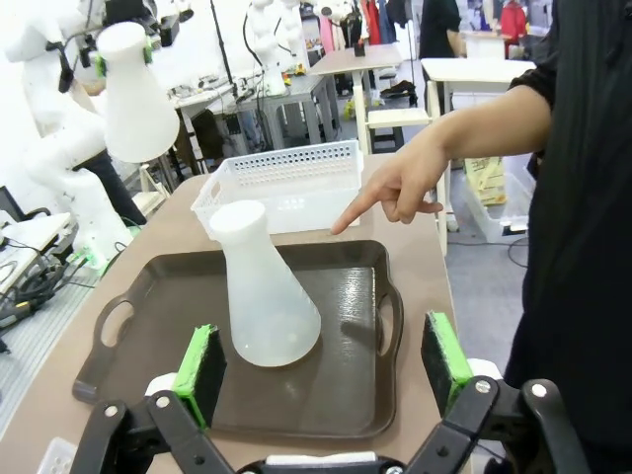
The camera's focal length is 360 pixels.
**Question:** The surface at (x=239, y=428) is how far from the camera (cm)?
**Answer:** 32.1 centimetres.

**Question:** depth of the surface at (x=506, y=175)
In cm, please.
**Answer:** 213.1 centimetres.

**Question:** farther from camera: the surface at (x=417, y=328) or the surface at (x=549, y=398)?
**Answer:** The surface at (x=417, y=328).

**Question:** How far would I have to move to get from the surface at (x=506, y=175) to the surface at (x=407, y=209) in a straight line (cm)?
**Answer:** 213.3 centimetres.

